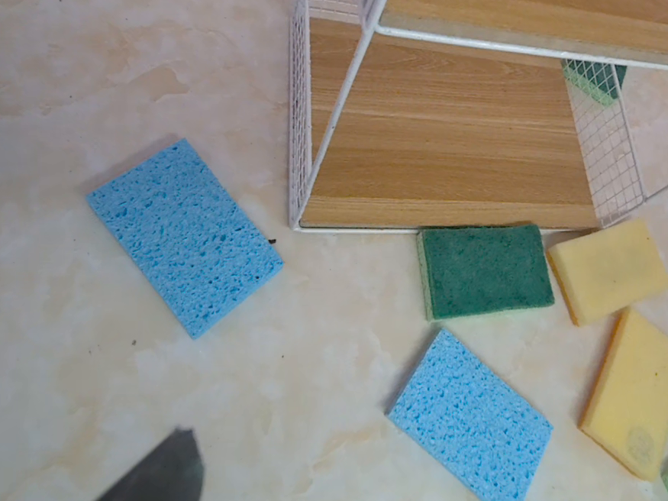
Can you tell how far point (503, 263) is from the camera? 43.3 centimeters
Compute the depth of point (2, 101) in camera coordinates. 41.6 centimeters
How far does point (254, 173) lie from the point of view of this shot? 43.5 centimeters
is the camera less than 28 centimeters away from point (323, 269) No
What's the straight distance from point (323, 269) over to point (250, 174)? 9.4 centimeters
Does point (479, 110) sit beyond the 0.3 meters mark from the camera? Yes
